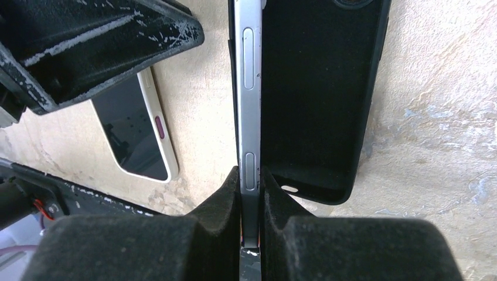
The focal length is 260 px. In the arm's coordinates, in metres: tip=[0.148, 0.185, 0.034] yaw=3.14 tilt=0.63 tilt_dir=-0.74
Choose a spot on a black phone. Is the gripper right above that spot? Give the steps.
Black phone: pixel (323, 35)
Going straight down, the gripper lands at: (267, 152)
Gap right in the picture ≈ 0.028 m
Gap up in the picture ≈ 0.073 m
Picture right, in the arm's axes = (cos(yaw), sin(yaw)) = (cos(3.14), sin(3.14)) = (-1.000, 0.002)
Picture up, in the arm's axes = (-sin(yaw), cos(yaw)) = (-0.002, -1.000)
Move = gap right · picture right + gap up · picture up = 0.028 · (-1.000, 0.002) + 0.073 · (-0.002, -1.000) = (-0.028, -0.073) m
Target = tip + move = (0.148, 0.185) + (-0.028, -0.073) = (0.120, 0.112) m
Length of the move = √((-0.028)² + (-0.073)²) = 0.078 m
Lined up (within 0.02 m)? 0.078 ≥ 0.02, so no
